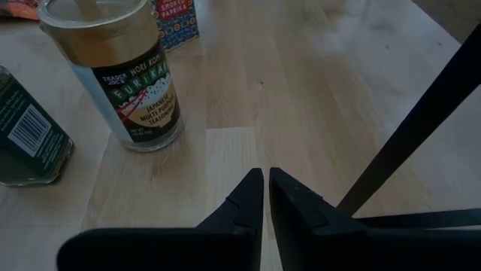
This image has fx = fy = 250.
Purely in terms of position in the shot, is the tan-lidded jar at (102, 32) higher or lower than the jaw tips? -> In the shot, the tan-lidded jar at (102, 32) appears higher than the jaw tips.
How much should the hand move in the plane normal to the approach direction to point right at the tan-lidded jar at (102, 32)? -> Move 86 mm left and 62 mm up.
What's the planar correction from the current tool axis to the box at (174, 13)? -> Go 90 mm left and 89 mm up.
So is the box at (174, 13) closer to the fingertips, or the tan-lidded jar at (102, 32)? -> The tan-lidded jar, it's closer.
